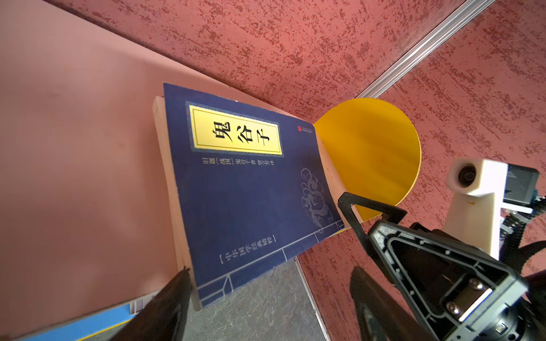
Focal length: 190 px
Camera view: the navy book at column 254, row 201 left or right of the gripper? left
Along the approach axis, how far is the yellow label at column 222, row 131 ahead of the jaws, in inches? 3.2
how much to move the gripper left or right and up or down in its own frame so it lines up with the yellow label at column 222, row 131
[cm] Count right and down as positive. -3.7, -4.5
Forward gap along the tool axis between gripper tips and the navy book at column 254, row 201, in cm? 5.8
